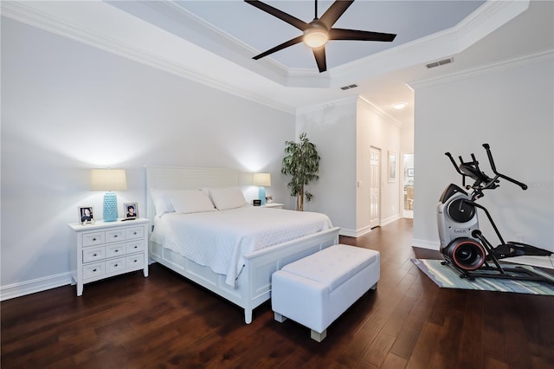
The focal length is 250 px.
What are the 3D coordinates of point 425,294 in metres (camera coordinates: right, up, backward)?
(1.60, -1.19, -2.67)

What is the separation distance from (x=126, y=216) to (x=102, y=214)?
0.99 ft

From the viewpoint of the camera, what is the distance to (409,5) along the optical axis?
9.50 ft

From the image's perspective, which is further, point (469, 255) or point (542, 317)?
point (469, 255)

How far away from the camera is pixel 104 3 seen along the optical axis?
2.53m

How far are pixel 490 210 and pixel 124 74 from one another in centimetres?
580

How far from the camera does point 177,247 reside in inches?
115

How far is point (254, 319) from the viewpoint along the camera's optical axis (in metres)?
2.21

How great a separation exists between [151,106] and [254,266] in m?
2.92

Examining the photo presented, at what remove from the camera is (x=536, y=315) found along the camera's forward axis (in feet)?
7.35

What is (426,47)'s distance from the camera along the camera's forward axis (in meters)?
3.72

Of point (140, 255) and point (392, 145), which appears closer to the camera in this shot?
point (140, 255)

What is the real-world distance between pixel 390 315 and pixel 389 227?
15.4 ft

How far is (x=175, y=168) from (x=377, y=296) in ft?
10.8

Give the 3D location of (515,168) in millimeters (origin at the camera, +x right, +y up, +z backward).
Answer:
(3595, 241, -3721)

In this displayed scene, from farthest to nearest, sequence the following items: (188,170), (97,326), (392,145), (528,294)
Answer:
(392,145) > (188,170) > (528,294) > (97,326)

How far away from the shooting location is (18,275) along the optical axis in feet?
8.62

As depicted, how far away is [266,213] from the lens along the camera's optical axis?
3.54 m

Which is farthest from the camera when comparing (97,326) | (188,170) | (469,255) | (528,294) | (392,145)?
(392,145)

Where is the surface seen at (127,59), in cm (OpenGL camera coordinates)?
(-205, 172, -339)

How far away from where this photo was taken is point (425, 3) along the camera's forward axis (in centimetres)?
286

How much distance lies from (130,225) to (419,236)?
4.71 metres

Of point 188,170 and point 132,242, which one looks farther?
point 188,170
